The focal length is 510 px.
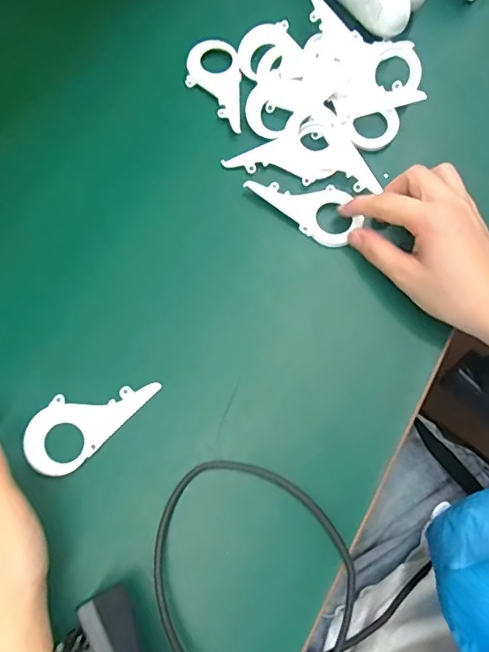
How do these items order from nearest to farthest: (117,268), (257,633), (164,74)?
(257,633)
(117,268)
(164,74)

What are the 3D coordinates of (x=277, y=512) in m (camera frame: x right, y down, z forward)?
(0.023, 0.128, 0.347)

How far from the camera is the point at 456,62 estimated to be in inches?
18.39

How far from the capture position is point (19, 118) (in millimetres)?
431

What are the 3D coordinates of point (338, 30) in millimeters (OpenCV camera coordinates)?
(78, -245, 421)

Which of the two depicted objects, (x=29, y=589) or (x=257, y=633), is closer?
(x=29, y=589)

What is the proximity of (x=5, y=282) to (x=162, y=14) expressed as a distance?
0.278m

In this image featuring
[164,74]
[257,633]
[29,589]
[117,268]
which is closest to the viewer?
[29,589]

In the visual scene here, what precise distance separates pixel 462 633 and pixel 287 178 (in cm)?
32.2

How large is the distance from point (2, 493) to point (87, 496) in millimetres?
58

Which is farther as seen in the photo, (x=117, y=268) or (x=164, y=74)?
(x=164, y=74)

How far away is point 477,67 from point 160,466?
1.446 ft

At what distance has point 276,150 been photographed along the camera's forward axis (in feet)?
1.337

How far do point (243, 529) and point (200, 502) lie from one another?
0.034 meters

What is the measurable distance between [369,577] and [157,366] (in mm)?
258

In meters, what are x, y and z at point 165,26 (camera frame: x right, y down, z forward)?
(-0.070, -0.267, 0.453)

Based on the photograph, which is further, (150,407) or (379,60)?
(379,60)

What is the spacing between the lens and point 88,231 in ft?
1.306

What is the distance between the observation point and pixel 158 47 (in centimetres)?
44.6

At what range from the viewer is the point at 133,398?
35.3cm

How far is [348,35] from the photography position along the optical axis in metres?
0.418

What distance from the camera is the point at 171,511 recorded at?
1.105 ft

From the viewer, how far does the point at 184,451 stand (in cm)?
34.9
